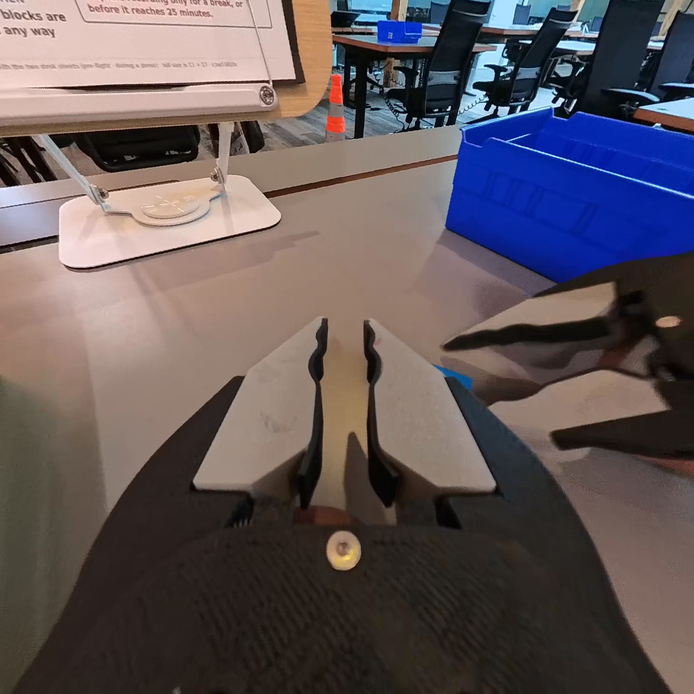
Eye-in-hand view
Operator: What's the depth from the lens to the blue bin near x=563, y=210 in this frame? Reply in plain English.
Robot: From the viewpoint of this photo, the blue bin near x=563, y=210 is 0.262 m away.
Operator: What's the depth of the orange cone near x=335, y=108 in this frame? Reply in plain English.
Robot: From the viewpoint of this photo, the orange cone near x=335, y=108 is 1.559 m away.
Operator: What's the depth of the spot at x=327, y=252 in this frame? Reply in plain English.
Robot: From the viewpoint of this photo, the spot at x=327, y=252 is 0.320 m away.
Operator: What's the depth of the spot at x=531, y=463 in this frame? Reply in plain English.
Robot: From the viewpoint of this photo, the spot at x=531, y=463 is 0.068 m away.
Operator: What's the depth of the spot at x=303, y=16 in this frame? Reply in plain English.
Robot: From the viewpoint of this photo, the spot at x=303, y=16 is 0.240 m away.
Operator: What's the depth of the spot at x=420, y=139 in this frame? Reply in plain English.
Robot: From the viewpoint of this photo, the spot at x=420, y=139 is 0.613 m away.
